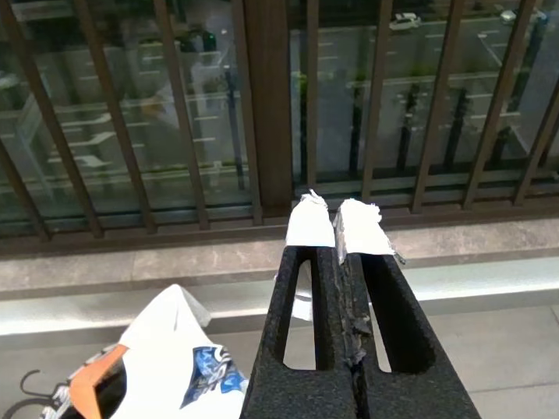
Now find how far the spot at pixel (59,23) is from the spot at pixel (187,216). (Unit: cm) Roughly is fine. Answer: 52 centimeters
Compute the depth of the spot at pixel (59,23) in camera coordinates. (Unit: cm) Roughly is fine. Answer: 92 centimeters
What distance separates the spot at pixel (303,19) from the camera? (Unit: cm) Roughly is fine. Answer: 94 centimeters
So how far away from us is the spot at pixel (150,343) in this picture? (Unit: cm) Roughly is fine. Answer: 102 centimeters
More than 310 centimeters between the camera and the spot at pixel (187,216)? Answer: no
